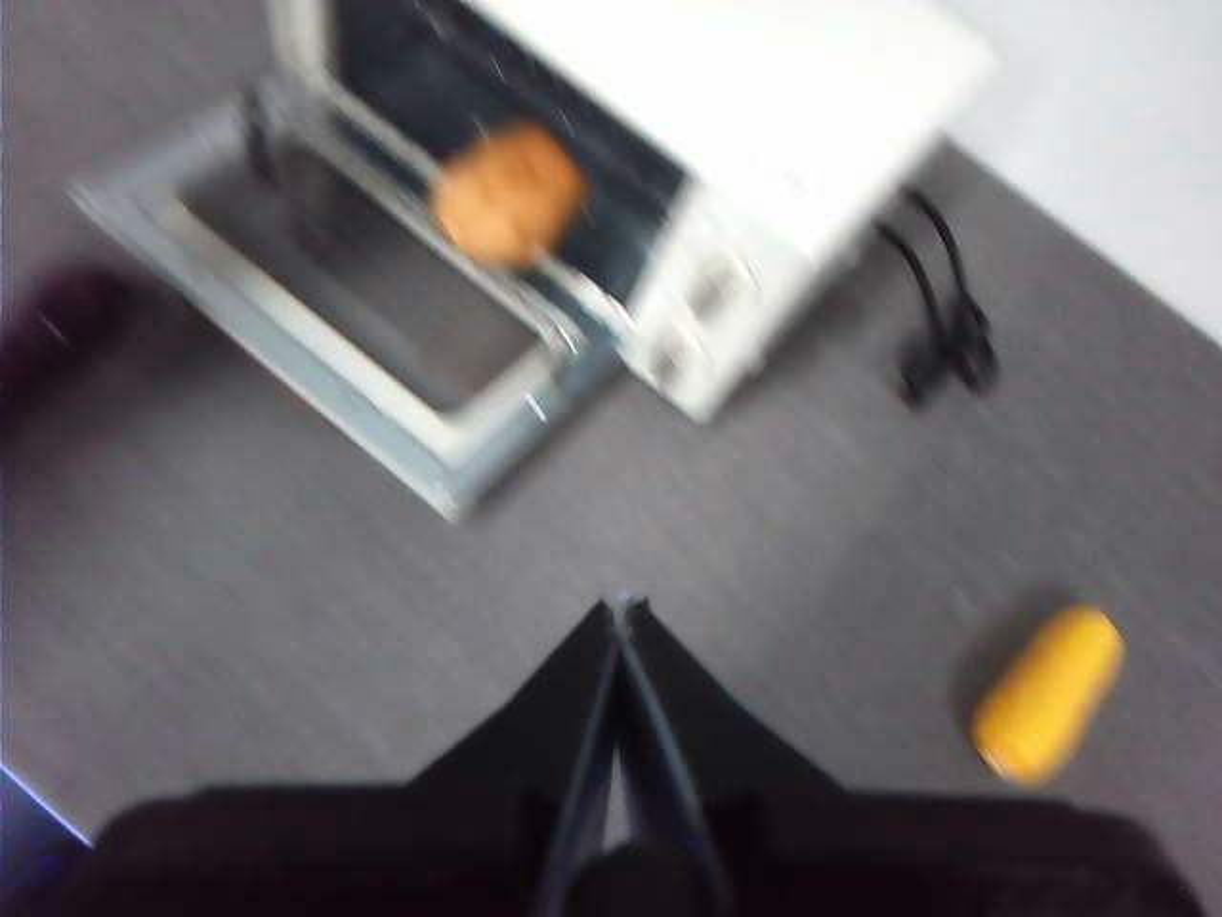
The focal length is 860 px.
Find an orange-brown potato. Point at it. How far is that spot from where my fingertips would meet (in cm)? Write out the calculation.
Where the fingertips would meet: pixel (625, 621), depth ≈ 13.4 cm
Orange-brown potato: pixel (506, 191), depth ≈ 45.4 cm
Ahead = object depth - fingertip depth = 45.4 - 13.4 = 32.0 cm
Right of the fingertips ≈ -6.3 cm
Down from the fingertips ≈ -16.5 cm
Distance = √(ahead² + right² + down²) = √(32.0² + (-6.3)² + (-16.5)²) = 36.6 cm
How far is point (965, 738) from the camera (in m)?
0.528
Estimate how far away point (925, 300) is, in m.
0.625
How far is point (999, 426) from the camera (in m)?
0.631
